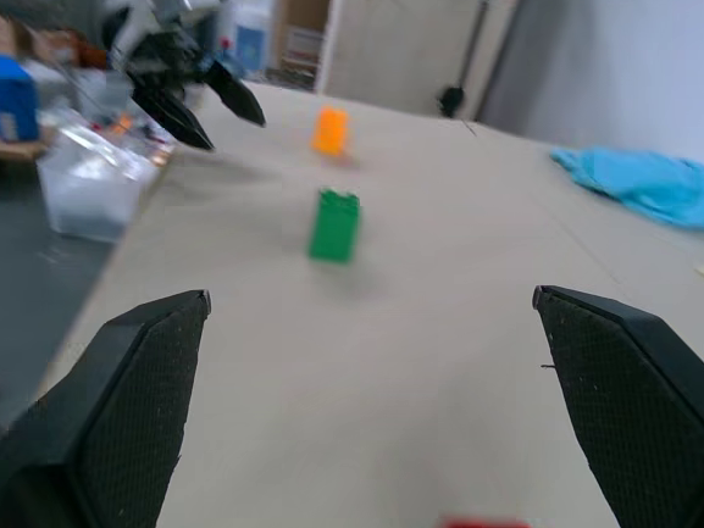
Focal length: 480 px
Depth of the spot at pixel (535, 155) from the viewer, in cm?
about 74.8 cm
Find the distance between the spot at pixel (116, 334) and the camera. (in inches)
about 2.9 in
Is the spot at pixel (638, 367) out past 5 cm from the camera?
yes
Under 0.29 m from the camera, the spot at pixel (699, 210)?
no
